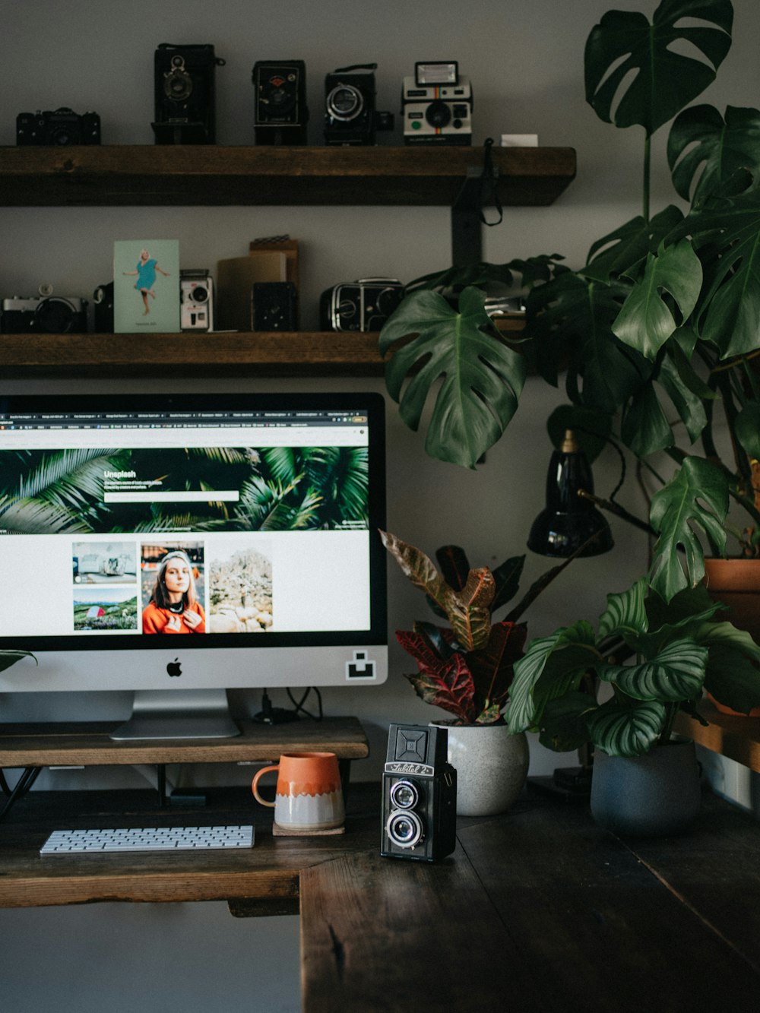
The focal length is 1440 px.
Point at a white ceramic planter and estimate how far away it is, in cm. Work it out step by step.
Position in the image: (486, 767)
Edge pixels: (479, 724), (494, 815)
Span in the image = √((494 − 479)² + (815 − 724)²) = 92 px
Real span ≈ 12.1 cm
Distance = focal length × real span ÷ span in the image = 1440 × 12.1 ÷ 92 = 189.4 cm
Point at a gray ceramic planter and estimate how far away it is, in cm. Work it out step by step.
Position in the image: (647, 790)
Edge pixels: (591, 802), (698, 779)
Span in the image = √((698 − 591)² + (802 − 779)²) = 109 px
Real span ≈ 13.8 cm
Distance = focal length × real span ÷ span in the image = 1440 × 13.8 ÷ 109 = 182.3 cm
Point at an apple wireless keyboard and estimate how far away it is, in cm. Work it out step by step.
Position in the image: (149, 840)
Edge pixels: (44, 844), (252, 836)
Span in the image = √((252 − 44)² + (844 − 836)²) = 208 px
Real span ≈ 26.6 cm
Distance = focal length × real span ÷ span in the image = 1440 × 26.6 ÷ 208 = 184.2 cm
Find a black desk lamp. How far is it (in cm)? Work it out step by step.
Position in the image: (571, 539)
Edge pixels: (568, 429), (571, 794)
Span in the image = √((571 − 568)² + (794 − 429)²) = 365 px
Real span ≈ 53.6 cm
Distance = focal length × real span ÷ span in the image = 1440 × 53.6 ÷ 365 = 211.5 cm
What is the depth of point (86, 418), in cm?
206.1
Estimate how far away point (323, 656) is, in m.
2.04
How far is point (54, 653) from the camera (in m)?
2.03
